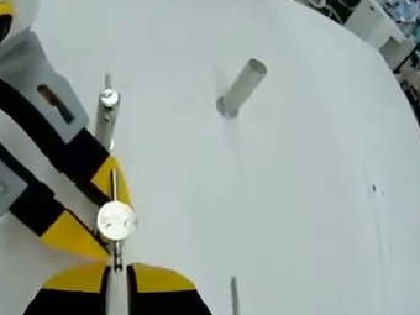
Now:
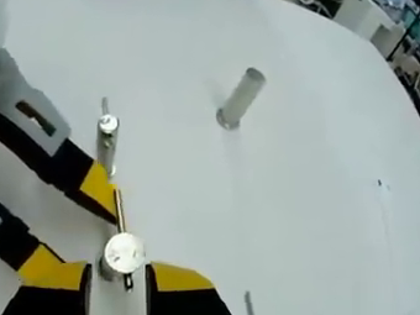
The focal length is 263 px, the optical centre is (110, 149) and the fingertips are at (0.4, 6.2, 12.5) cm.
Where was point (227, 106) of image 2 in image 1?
[228, 95]
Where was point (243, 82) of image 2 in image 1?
[245, 72]
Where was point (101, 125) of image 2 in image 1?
[103, 98]
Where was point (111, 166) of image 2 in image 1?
[110, 140]
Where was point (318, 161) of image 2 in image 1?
[314, 157]
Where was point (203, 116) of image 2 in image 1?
[204, 104]
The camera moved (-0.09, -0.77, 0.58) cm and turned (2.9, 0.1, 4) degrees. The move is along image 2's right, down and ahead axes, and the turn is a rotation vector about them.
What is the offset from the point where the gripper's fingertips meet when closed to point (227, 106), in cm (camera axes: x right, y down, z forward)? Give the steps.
Match in image 1: (228, 95)
Lens distortion: too large to triangulate
Depth by eye ≈ 22.5 cm
Right of the camera ≈ 10.9 cm
Down from the camera ≈ -4.0 cm
Offset = (right, down, depth) - fingertips = (10.9, -4.0, 22.5) - (0.4, 6.2, 12.5) = (10.5, -10.2, 10.0) cm
Would closing now pinch that exact spot? no
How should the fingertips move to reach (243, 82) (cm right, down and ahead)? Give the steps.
Match in image 1: (245, 72)
Lens distortion: too large to triangulate
Depth by eye ≈ 19.5 cm
Right of the camera ≈ 11.2 cm
Down from the camera ≈ -5.7 cm
Offset = (right, down, depth) - fingertips = (11.2, -5.7, 19.5) - (0.4, 6.2, 12.5) = (10.8, -11.9, 7.0) cm
Would closing now pinch that exact spot? no
